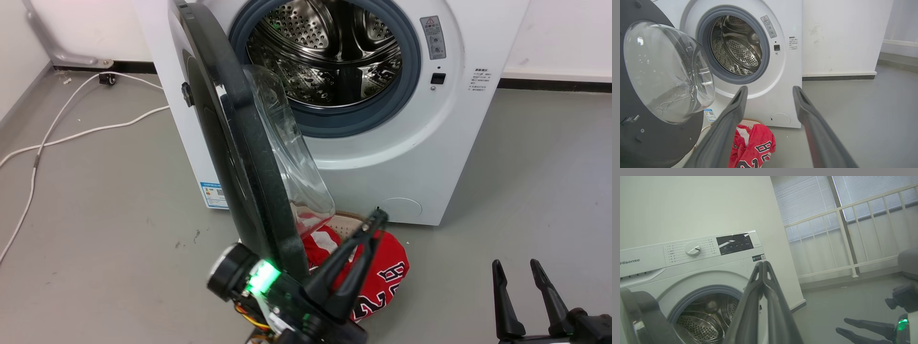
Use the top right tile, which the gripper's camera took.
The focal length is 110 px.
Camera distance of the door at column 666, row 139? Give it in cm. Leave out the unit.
24.6

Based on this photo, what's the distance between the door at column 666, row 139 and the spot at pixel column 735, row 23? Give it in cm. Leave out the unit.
76.9

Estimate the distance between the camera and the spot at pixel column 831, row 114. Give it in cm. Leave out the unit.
74.1

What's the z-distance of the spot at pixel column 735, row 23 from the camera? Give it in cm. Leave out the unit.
79.4

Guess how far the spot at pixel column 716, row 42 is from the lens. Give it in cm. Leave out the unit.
79.1

